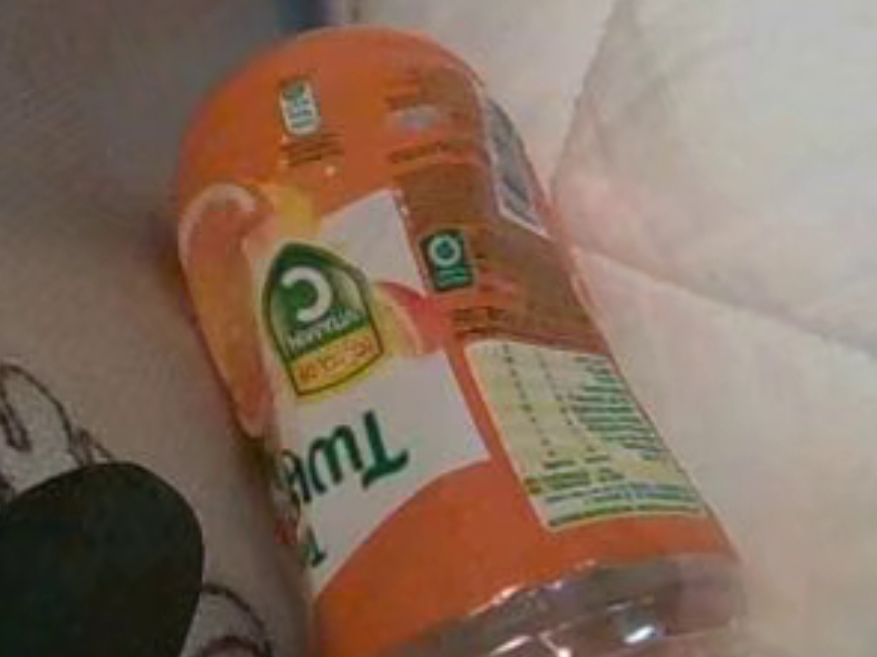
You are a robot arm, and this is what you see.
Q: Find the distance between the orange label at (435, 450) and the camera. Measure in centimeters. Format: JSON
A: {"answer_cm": 12.8}
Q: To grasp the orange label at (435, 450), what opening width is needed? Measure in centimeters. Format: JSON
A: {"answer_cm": 4.3}
